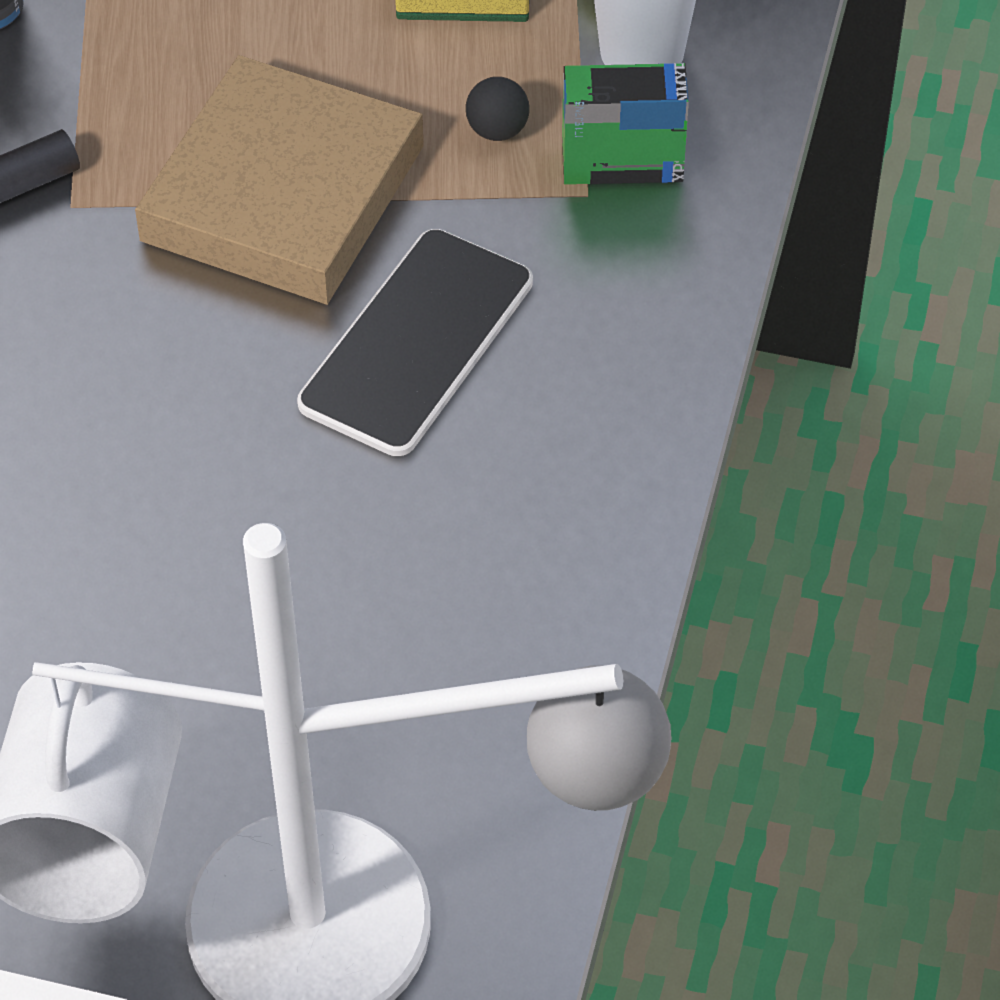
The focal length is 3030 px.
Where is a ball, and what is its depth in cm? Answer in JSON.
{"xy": [497, 108], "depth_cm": 186.0}
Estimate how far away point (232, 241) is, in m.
1.80
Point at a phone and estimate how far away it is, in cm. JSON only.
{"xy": [415, 342], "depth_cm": 178.8}
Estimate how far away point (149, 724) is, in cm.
147.7
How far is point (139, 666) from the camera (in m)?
1.67
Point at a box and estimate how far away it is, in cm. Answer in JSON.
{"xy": [281, 179], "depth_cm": 183.2}
